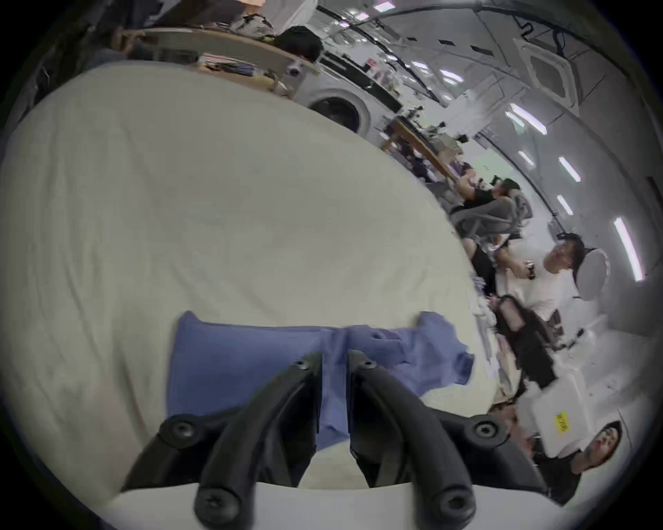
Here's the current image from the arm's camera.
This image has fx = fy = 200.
Prompt: Which one is more distant from the lens: the surface at <266, 264> or the blue shirt at <250, 358>?
Response: the surface at <266, 264>

Prompt: If you measured from the camera, would the surface at <174, 272> or the surface at <340, 268> be closer?
Response: the surface at <174, 272>

Prompt: Tell me the distance between the camera and the surface at <340, 303>. Give it in centimetres.
Response: 24.0 cm

Prompt: What's the depth of the surface at <166, 301> in this frame, in centimetres?
Response: 12.7 cm

